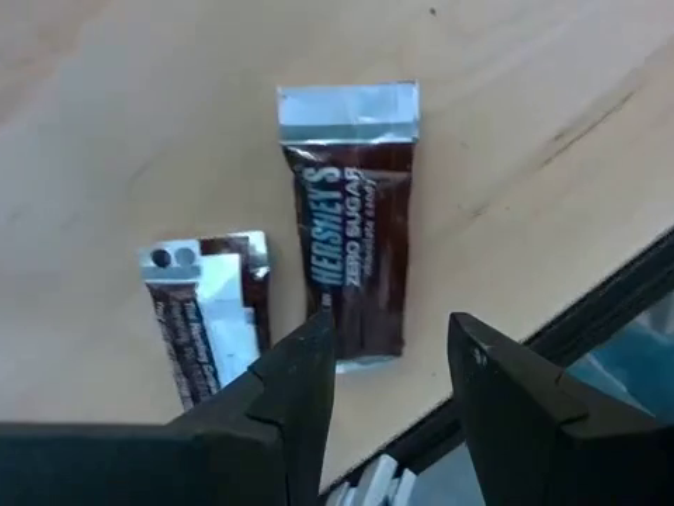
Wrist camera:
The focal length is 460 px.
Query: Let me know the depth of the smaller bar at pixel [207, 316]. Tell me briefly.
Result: Maybe 11.7 cm.
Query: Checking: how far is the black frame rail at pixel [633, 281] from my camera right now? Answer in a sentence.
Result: The black frame rail at pixel [633, 281] sits about 14.2 cm away.
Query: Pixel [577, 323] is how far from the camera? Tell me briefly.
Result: Depth: 14.8 cm.
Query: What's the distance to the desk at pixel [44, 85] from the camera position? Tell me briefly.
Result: Somewhere near 9.9 cm.
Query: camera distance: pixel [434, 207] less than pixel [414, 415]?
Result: Yes
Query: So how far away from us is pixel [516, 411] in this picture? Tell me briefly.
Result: 7.1 cm from the camera.
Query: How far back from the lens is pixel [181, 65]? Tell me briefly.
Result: Depth: 10.0 cm.
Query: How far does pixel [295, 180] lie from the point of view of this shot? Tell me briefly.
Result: Roughly 11.1 cm.
